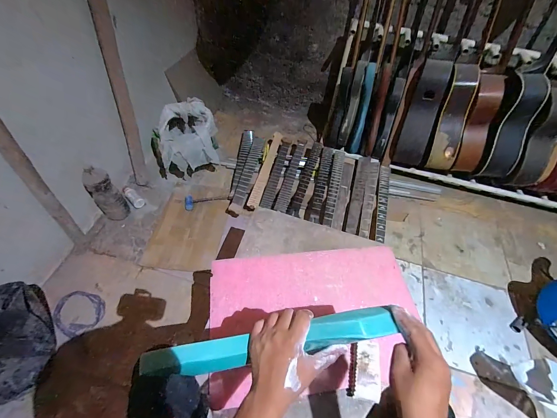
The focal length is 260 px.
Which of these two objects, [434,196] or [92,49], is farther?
[434,196]

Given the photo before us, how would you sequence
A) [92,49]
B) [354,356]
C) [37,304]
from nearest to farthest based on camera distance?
[354,356] < [37,304] < [92,49]

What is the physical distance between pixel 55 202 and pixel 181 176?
0.526 meters

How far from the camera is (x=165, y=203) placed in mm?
1319

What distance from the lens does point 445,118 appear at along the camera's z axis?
49.16 inches

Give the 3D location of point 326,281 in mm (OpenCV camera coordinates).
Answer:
(130, 197, 716)

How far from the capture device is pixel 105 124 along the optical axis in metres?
1.163

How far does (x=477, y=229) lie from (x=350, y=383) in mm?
1180

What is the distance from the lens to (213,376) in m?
0.570

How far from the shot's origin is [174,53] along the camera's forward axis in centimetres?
144.4

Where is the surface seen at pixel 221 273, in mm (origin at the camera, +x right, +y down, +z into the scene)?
(-151, 173, 706)

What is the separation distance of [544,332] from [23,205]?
194.8cm

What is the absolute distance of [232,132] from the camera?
1.658 metres

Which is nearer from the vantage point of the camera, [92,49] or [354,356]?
[354,356]

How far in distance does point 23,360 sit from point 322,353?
3.228 feet

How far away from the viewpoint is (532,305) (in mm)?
1100

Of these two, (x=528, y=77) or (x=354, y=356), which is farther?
(x=528, y=77)

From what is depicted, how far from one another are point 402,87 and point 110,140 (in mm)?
1398

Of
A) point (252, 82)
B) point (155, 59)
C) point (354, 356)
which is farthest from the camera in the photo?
point (252, 82)

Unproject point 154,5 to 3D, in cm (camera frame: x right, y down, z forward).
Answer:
(-57.3, -94.1, 122.6)

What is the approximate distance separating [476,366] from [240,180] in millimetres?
1249

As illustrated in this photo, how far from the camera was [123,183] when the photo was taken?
1.305m

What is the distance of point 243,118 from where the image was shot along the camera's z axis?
5.981 feet
